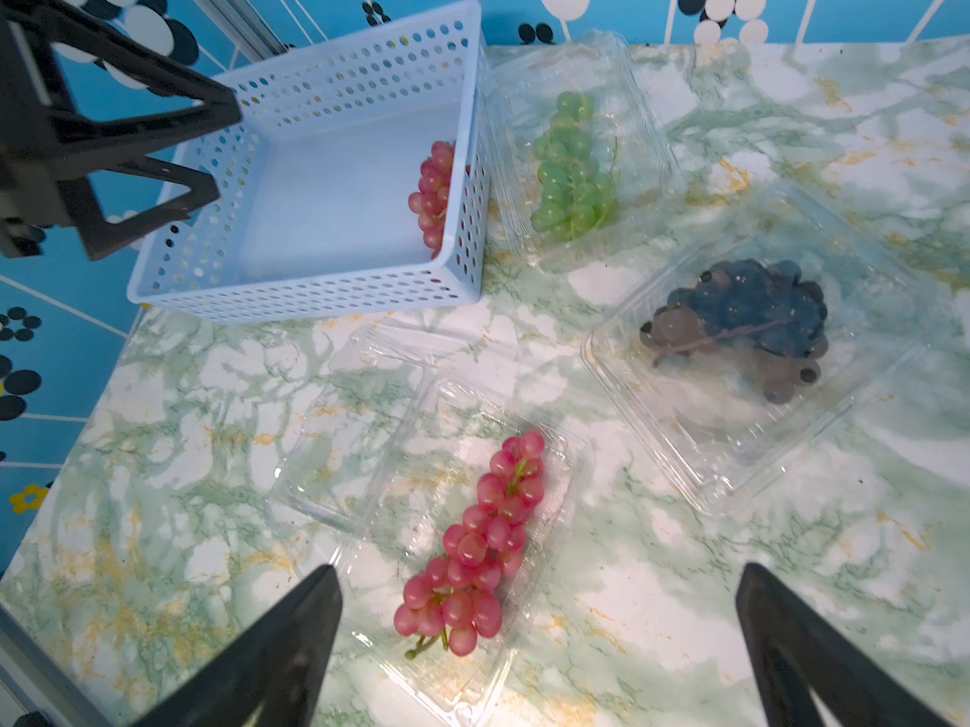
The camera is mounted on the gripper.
Teleop question: on the wrist feed, do I drive up or down to aim at the container at column 567, row 99? Up.
Side of the container at column 567, row 99 with respect to the end effector: left or right? That's right.
